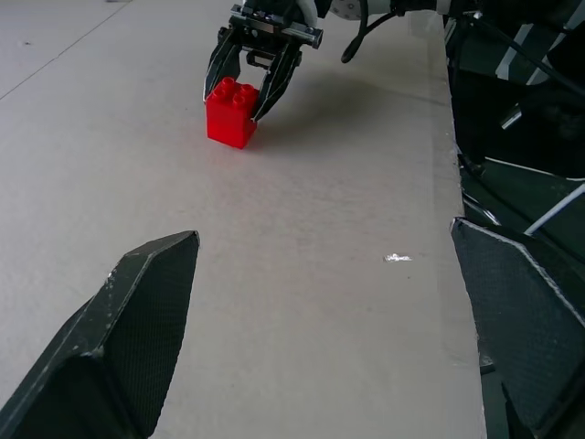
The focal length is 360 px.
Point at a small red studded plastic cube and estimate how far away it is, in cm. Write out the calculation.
Pixel: (230, 102)
Endpoints: (220, 142), (242, 84)
Span in pixels = √((242 − 220)² + (142 − 84)²) = 62 px
Physical span ≈ 4.6 cm
Distance from the camera = focal length × physical span ÷ span in pixels = 360 × 4.6 ÷ 62 = 26.7 cm
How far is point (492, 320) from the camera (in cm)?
8.1
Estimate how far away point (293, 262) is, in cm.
22.7
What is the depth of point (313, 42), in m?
0.274
